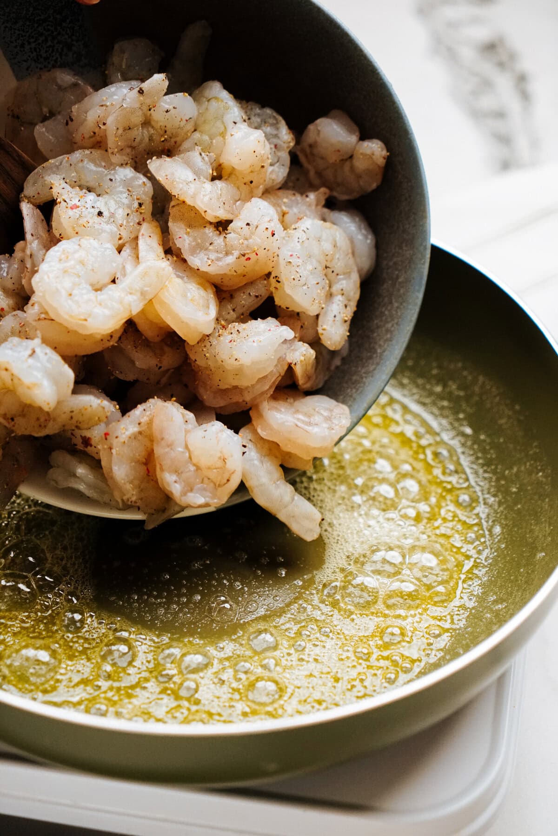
Tell me how wide the raw shrimp at (x=93, y=288) is. Round it.
4 cm.
Find the depth of the raw shrimp at (x=93, y=288). Round it.
54 cm.
